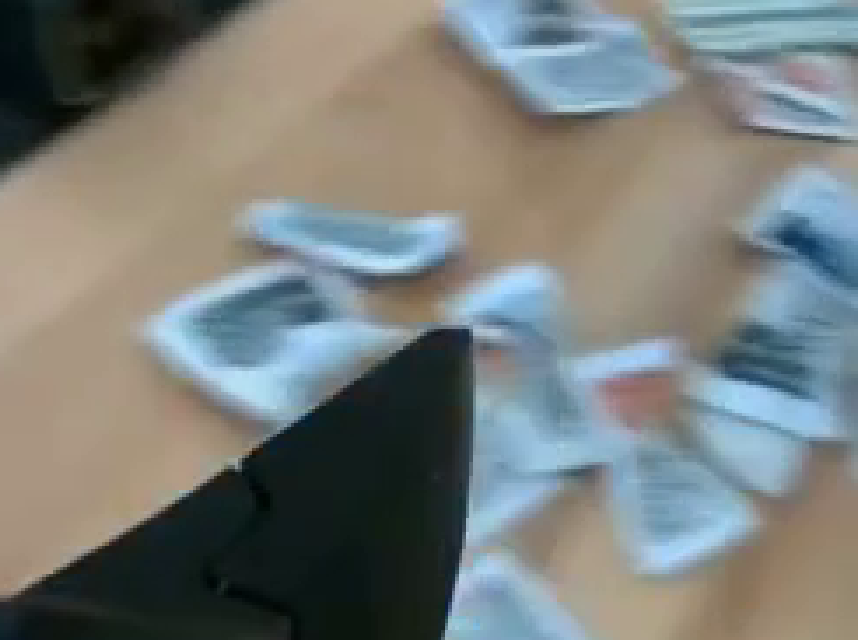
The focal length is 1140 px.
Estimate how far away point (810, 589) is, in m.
0.286
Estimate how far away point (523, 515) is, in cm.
28.1
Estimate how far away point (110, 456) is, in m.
0.270
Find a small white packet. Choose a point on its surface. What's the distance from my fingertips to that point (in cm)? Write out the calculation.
Where the fingertips would meet: pixel (673, 364), depth ≈ 10.9 cm
Small white packet: pixel (365, 243), depth ≈ 31.9 cm
Forward = object depth - fingertip depth = 31.9 - 10.9 = 21.0 cm
Right of the fingertips ≈ -6.6 cm
Down from the fingertips ≈ 0.2 cm
Straight-line distance = √(forward² + right² + down²) = √(21.0² + (-6.6)² + 0.2²) = 22.0 cm
